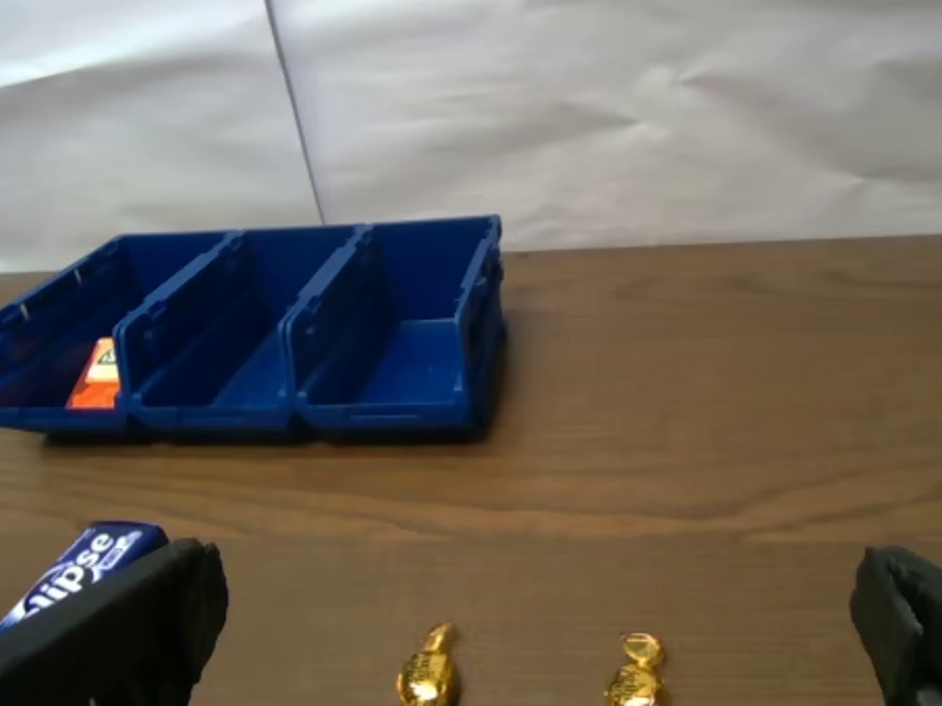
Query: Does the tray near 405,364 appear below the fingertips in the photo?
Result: No.
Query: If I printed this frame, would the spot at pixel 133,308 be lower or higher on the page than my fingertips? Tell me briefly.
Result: The spot at pixel 133,308 is higher in the frame.
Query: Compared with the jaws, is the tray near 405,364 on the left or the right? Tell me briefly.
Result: Left for the tray near 405,364.
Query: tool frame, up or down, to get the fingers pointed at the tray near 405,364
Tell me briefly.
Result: Go down.
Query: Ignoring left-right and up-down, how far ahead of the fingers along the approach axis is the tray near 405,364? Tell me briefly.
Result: Something like 0.327 metres.
